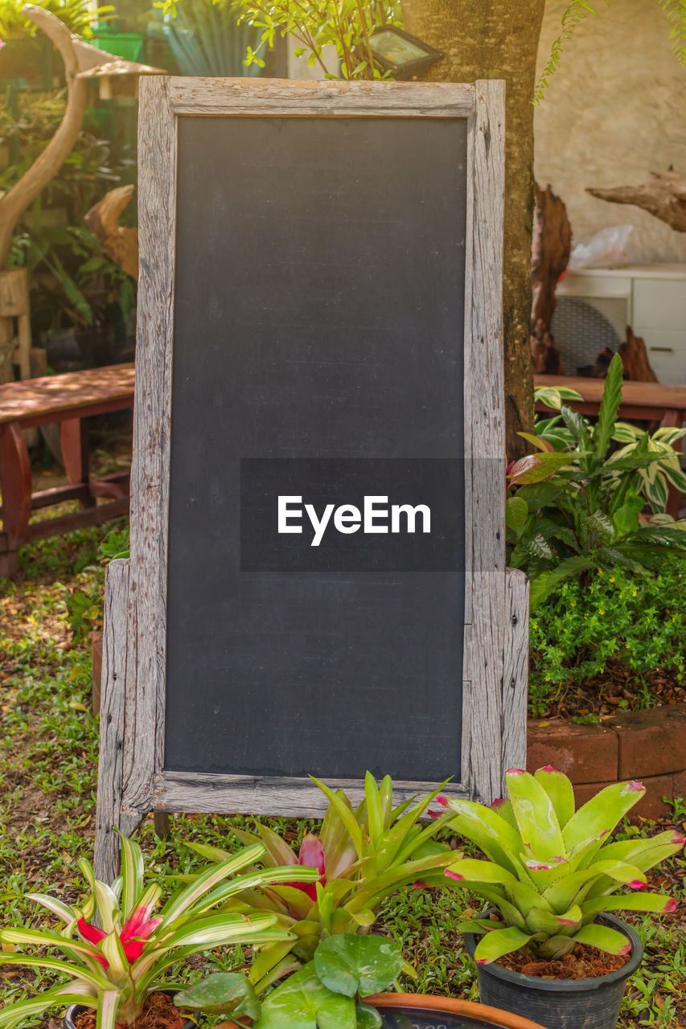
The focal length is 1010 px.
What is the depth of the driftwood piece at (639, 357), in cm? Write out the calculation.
Edges: (628, 325), (648, 382)
Physical size ≈ 34.4 cm
Size in the image = √((648 - 628)² + (382 - 325)²) = 60 px
Distance = focal length · physical size / size in the image = 1010 · 34.4 / 60 = 579.1 cm
